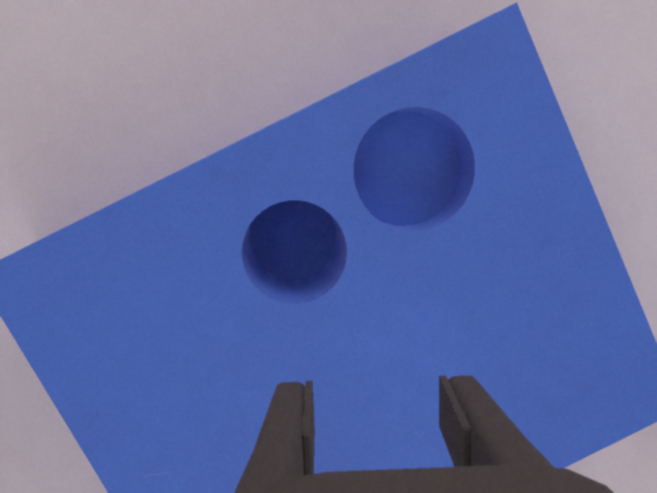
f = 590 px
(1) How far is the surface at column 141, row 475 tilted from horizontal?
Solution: 0 degrees
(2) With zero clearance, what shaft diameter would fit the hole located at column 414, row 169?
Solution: 0.04 meters
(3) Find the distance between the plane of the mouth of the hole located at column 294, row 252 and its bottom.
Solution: 0.04 meters
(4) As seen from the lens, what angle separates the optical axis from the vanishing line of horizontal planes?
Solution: 81 degrees
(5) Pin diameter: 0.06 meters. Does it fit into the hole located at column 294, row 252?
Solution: no
